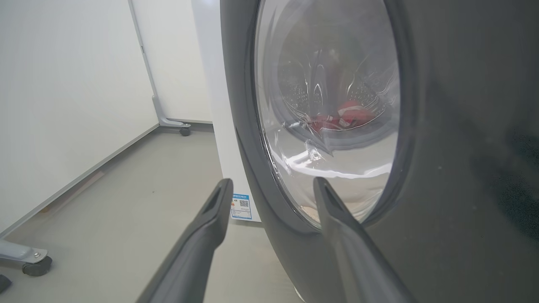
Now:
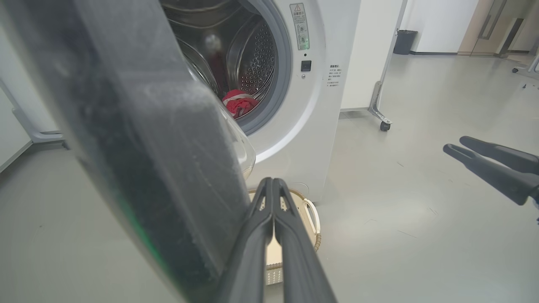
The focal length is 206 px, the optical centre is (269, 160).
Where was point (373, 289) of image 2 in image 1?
out of view
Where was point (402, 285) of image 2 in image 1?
out of view
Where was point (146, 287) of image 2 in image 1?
[220, 291]
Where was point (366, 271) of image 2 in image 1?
out of view
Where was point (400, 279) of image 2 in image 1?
out of view
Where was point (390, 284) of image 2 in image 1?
out of view
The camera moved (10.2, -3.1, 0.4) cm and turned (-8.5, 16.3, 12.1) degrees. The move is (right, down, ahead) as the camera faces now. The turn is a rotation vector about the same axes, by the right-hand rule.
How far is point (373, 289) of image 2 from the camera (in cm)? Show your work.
Same point in image 1: out of view, so can't triangulate
Depth by eye ~ 59.0 cm
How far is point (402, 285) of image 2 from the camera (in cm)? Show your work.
Same point in image 1: out of view, so can't triangulate
Depth by eye ~ 61.5 cm
